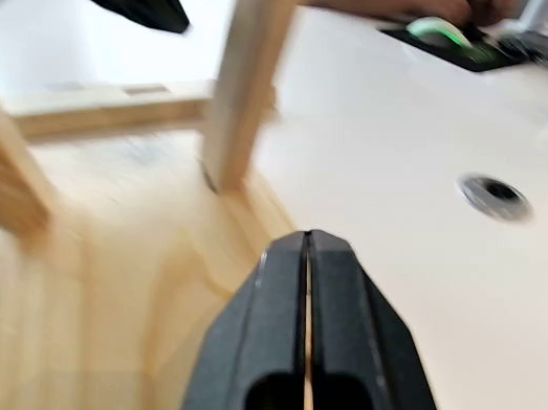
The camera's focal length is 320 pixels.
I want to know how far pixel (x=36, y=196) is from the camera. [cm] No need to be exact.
16 cm
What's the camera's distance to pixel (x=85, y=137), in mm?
225 mm
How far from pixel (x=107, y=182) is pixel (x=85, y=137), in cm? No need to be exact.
5 cm
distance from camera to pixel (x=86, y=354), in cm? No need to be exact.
12 cm
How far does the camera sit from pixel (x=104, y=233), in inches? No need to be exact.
7 in
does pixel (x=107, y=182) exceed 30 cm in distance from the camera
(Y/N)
N
